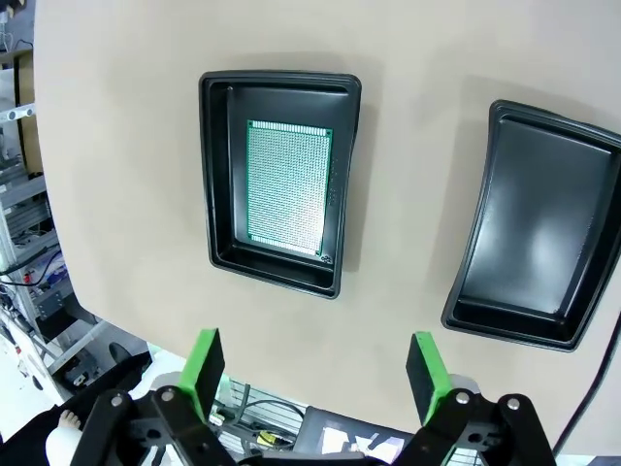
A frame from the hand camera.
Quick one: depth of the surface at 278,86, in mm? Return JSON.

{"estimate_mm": 270}

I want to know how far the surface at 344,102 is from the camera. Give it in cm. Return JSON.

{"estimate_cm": 26.0}

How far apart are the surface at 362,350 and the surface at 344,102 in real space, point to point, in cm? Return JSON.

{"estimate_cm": 25.3}

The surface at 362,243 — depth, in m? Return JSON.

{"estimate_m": 0.310}

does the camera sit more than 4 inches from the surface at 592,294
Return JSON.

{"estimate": true}

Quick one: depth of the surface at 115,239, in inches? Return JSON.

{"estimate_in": 17.2}

